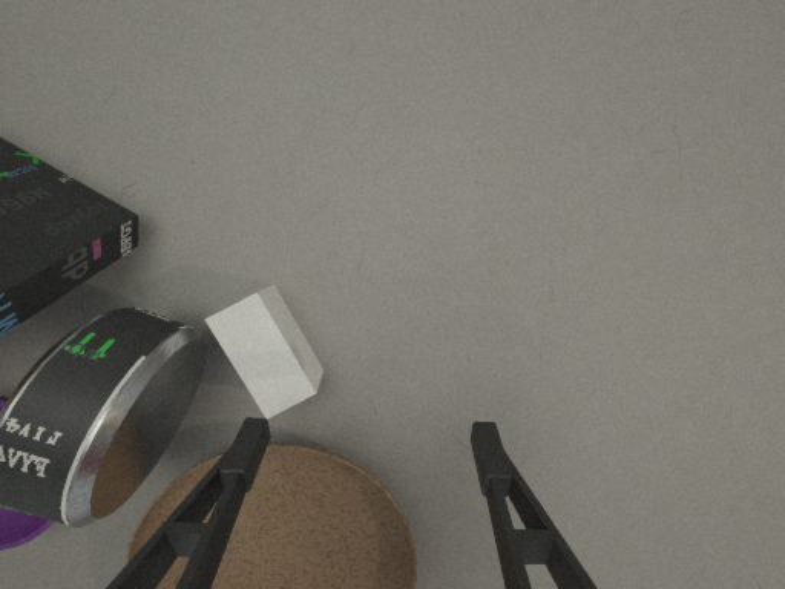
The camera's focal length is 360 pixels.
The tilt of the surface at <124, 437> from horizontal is 90 deg.
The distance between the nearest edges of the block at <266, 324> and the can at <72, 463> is 0.7 cm.
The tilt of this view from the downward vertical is 9 deg.
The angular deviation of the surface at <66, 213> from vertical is 36 deg.
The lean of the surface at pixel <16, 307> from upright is 0 deg.
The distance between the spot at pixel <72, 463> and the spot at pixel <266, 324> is 7.9 cm.
